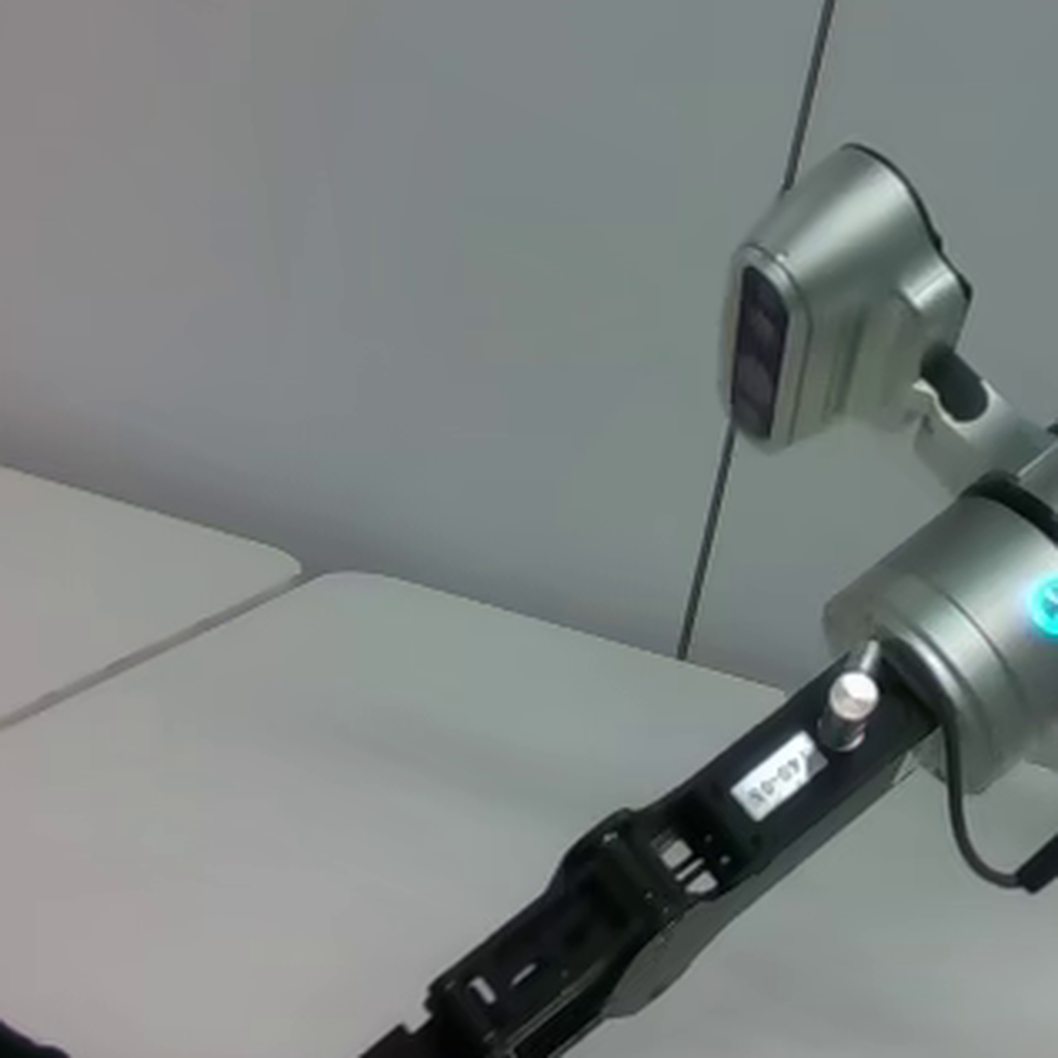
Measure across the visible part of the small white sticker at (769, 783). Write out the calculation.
Real size ≈ 2.1 cm
Endpoints: (744, 805), (816, 745)
Size in the image = √((816 - 744)² + (805 - 745)²) = 94 px
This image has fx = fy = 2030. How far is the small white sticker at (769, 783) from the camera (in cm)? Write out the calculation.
Distance = focal length · real size / size in the image = 2030 · 2.1 / 94 = 45.4 cm
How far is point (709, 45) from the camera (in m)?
0.86
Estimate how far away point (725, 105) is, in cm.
86.1
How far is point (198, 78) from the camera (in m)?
0.91
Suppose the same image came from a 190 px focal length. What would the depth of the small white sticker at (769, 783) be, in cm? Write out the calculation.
Distance = focal length · real size / size in the image = 190 · 2.1 / 94 = 4.2 cm
